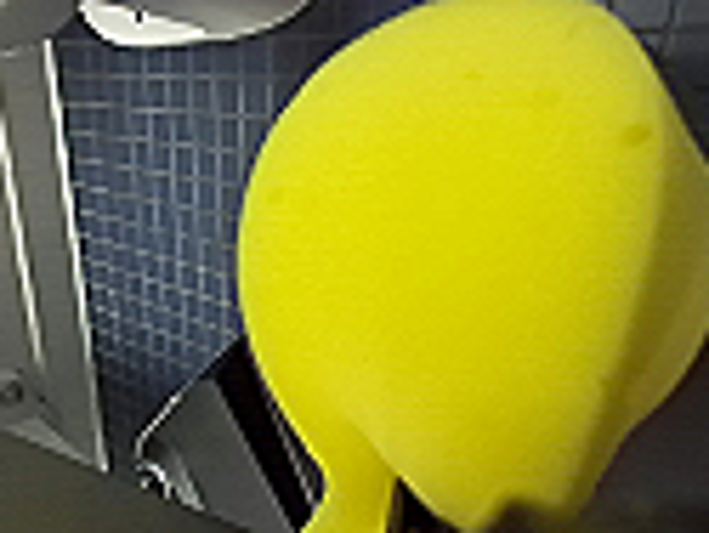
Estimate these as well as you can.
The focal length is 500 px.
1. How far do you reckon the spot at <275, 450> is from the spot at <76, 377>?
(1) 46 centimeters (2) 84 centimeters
2
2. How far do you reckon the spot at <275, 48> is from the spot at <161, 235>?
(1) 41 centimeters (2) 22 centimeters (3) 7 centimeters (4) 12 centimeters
1
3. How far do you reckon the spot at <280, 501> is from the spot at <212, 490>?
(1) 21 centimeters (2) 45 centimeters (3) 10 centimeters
3
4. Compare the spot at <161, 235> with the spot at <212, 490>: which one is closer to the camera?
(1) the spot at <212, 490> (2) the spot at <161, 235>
1
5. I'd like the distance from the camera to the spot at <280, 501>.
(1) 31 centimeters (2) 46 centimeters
2
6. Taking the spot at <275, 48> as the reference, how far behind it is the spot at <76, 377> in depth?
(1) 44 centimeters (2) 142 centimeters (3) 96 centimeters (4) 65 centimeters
1
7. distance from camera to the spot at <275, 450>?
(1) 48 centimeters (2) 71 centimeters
1
